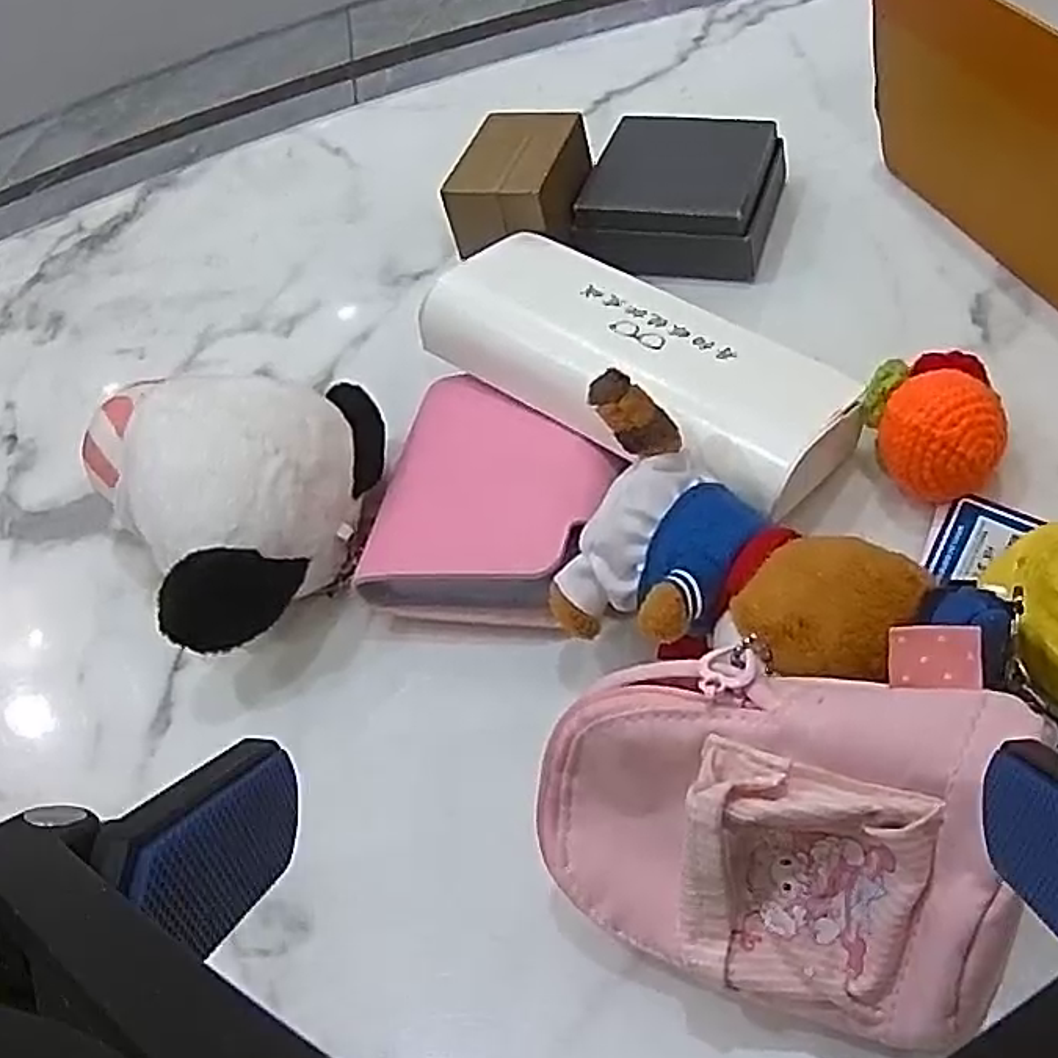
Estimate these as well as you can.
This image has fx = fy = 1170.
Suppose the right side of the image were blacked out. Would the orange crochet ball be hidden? yes
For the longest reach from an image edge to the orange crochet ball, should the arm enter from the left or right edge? left
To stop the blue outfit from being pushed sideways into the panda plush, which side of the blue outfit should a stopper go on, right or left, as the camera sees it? left
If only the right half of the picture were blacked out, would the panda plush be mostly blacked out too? no
